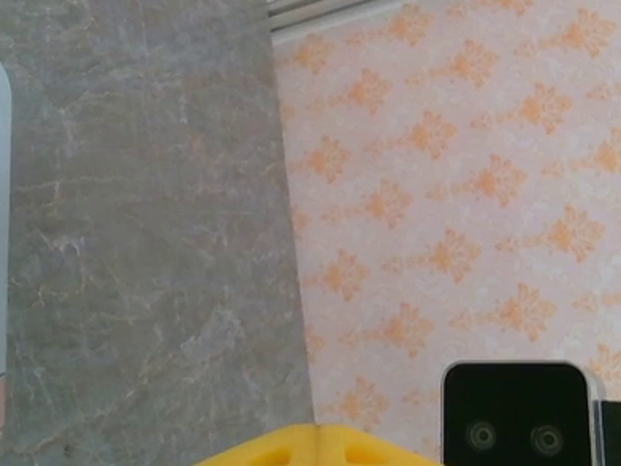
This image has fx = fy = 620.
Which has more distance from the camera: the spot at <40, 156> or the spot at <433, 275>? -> The spot at <433, 275> is the farther one.
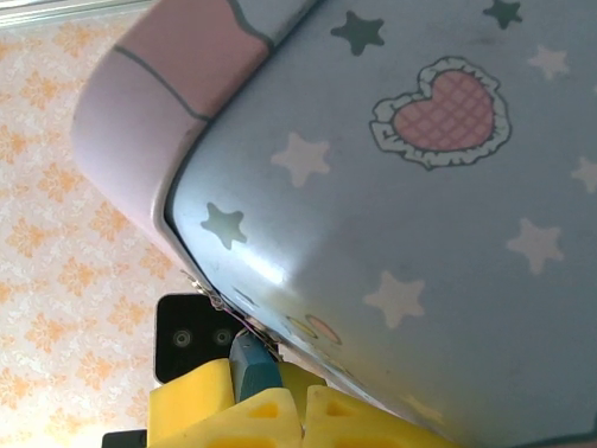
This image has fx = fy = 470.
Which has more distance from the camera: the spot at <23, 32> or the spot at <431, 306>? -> The spot at <23, 32> is the farther one.
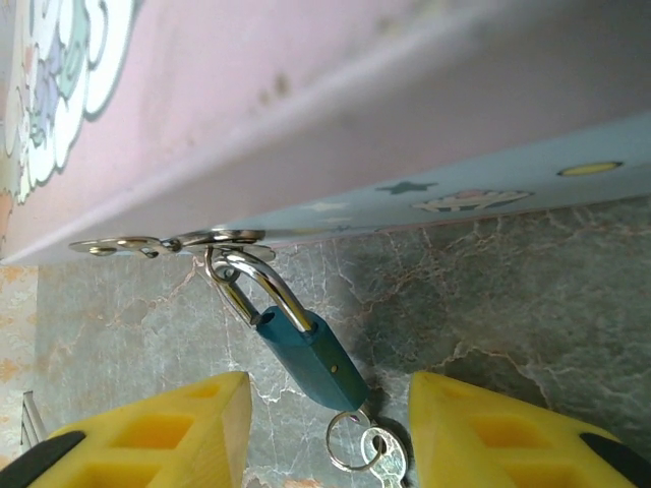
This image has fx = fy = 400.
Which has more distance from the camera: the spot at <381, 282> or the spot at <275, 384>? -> The spot at <275, 384> is the farther one.
